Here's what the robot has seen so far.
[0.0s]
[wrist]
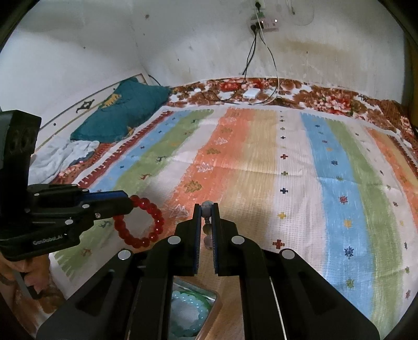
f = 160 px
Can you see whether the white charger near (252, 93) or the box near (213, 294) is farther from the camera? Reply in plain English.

Of the two, the white charger near (252, 93) and the box near (213, 294), the farther is the white charger.

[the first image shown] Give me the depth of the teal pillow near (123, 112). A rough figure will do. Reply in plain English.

From the look of it, the teal pillow near (123, 112) is 69 cm from the camera.

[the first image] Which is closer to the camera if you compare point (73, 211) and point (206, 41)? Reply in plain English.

Of the two, point (73, 211) and point (206, 41), the one nearest the camera is point (73, 211).

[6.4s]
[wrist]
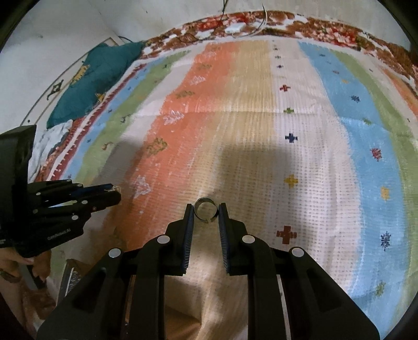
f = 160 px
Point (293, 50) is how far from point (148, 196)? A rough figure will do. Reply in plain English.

Straight-line distance, point (148, 196) to point (293, 50): 50 cm.

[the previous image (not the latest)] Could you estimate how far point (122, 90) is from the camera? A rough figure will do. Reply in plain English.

The distance between the camera and point (122, 90) comes out to 86 cm.

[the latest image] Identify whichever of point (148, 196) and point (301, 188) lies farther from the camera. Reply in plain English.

Out of point (148, 196) and point (301, 188), the one further from the camera is point (148, 196).

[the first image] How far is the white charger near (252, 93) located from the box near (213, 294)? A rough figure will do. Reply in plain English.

Measured point to point, the white charger near (252, 93) and the box near (213, 294) are 88 cm apart.

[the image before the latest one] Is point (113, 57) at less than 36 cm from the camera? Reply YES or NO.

NO

